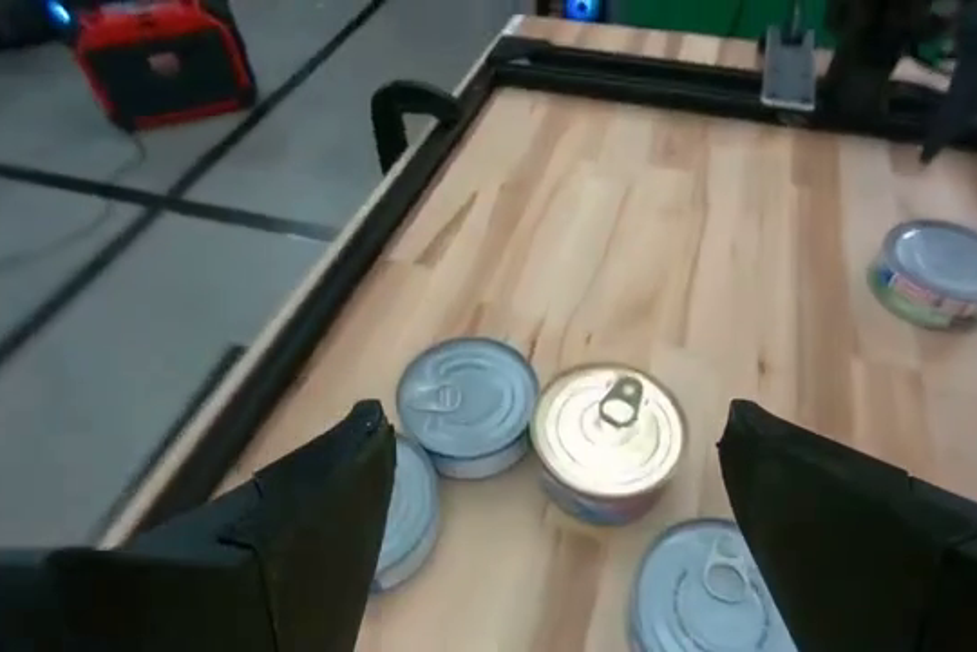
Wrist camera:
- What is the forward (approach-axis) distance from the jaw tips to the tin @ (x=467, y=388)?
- About 9.1 inches.
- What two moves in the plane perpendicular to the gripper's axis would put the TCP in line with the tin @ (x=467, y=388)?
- Go 1.3 inches left and 4.0 inches down.
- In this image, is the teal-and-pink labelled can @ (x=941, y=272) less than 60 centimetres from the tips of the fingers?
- Yes.
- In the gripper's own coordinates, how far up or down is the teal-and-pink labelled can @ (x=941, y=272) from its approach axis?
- It's 1.8 inches down in the gripper's frame.
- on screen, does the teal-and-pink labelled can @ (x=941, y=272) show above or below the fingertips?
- The teal-and-pink labelled can @ (x=941, y=272) appears above the fingertips in the camera image.
